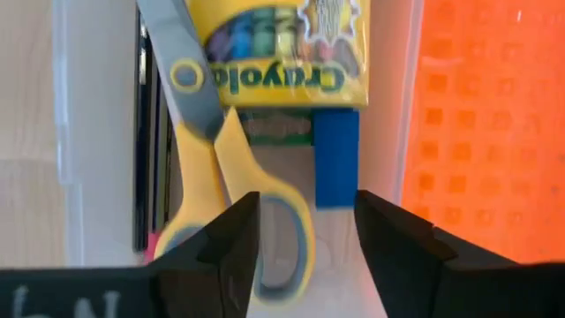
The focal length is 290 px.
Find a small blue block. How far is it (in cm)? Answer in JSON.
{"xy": [336, 122], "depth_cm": 11.5}
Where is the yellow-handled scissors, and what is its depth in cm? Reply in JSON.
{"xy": [208, 129], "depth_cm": 10.7}
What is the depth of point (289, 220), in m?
0.141
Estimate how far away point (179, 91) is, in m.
0.100
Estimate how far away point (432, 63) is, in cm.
14.0
